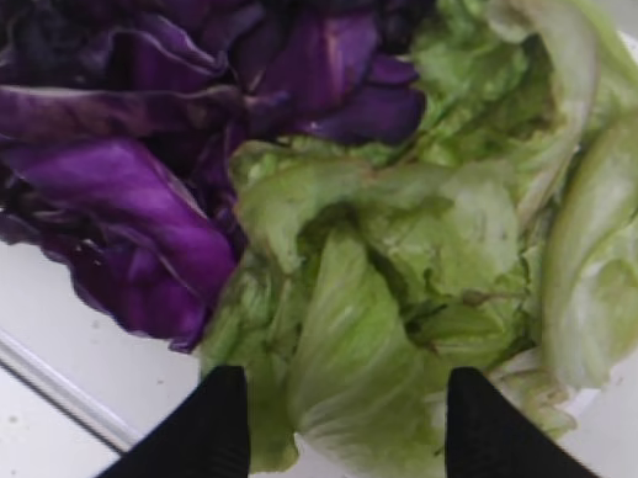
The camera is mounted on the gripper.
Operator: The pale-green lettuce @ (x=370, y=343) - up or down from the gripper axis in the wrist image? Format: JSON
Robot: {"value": "up"}
